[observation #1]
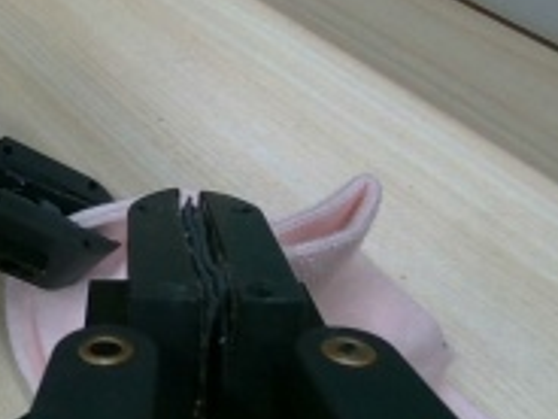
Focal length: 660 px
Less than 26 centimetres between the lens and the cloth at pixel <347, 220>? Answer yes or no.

Yes

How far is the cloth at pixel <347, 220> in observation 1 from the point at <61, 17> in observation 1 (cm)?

About 13.5 centimetres

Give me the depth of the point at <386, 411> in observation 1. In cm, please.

About 6.5 centimetres

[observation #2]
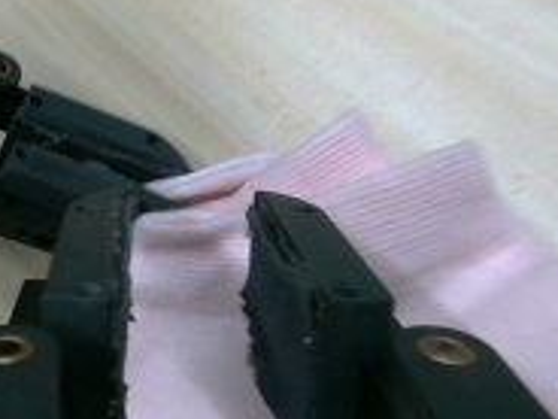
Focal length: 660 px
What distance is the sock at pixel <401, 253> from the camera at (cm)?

About 12.0 centimetres

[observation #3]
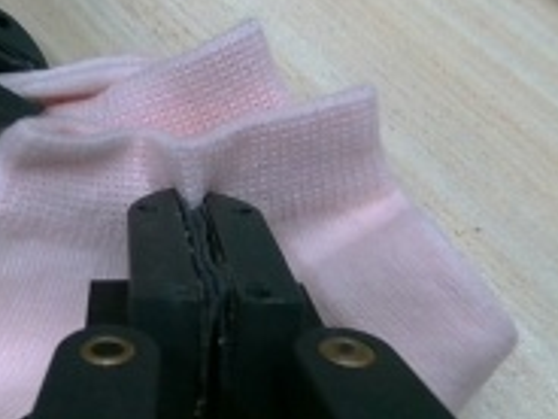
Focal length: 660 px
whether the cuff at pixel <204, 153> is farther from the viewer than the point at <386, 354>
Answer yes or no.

Yes

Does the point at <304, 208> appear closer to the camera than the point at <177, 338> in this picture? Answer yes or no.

No

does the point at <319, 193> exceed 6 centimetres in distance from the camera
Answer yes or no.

Yes

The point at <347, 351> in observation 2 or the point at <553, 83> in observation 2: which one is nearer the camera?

The point at <347, 351> in observation 2

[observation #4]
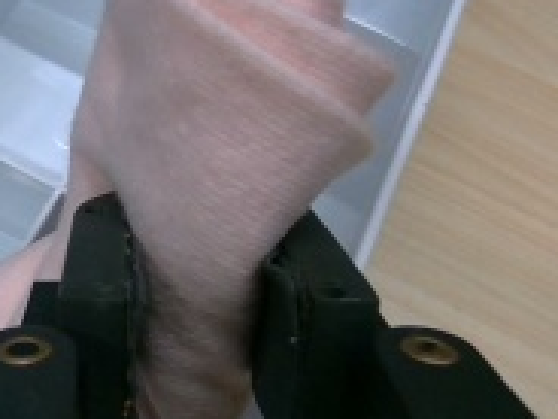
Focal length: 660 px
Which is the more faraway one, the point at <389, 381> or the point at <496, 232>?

The point at <496, 232>

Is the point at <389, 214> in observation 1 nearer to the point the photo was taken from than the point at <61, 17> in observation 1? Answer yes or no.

Yes

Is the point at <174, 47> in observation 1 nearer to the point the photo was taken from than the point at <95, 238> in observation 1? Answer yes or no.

No

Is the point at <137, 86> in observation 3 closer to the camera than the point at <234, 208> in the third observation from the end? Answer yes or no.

Yes

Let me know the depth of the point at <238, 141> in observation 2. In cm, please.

About 16.8 centimetres

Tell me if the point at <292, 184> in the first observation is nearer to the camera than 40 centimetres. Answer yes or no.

Yes

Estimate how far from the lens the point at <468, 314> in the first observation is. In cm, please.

About 18.9 centimetres

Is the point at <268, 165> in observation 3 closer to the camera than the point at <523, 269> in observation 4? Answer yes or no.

Yes

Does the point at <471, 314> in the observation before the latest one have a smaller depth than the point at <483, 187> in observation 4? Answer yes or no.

Yes

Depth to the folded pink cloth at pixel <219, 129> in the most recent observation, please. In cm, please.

About 7.9 centimetres

